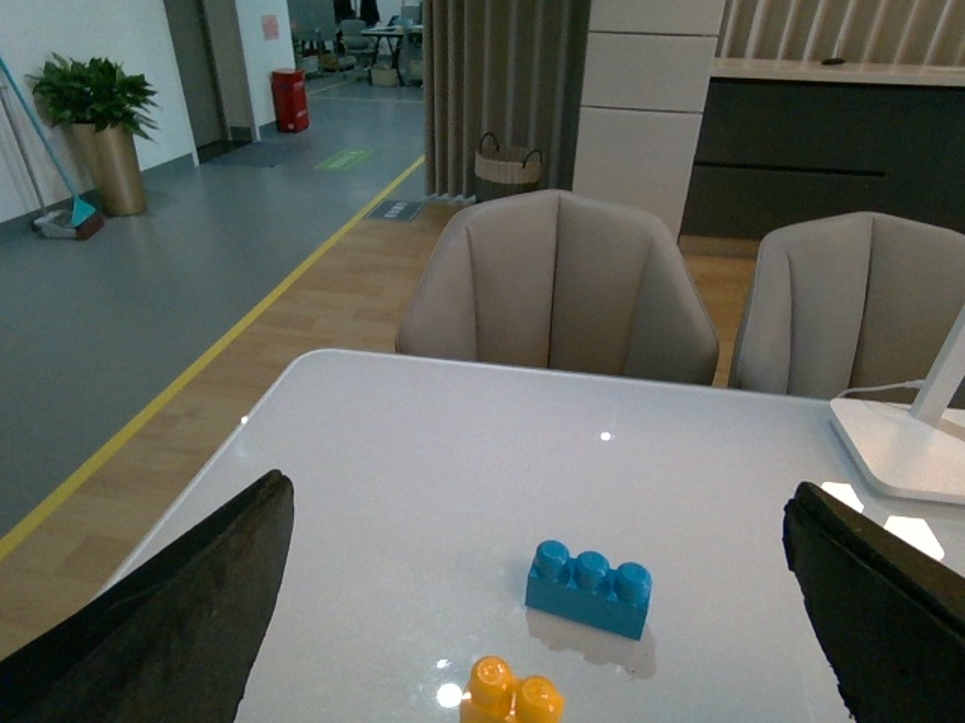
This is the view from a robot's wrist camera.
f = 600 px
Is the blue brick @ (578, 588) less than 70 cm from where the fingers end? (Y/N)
Y
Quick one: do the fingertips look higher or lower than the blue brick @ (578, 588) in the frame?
higher
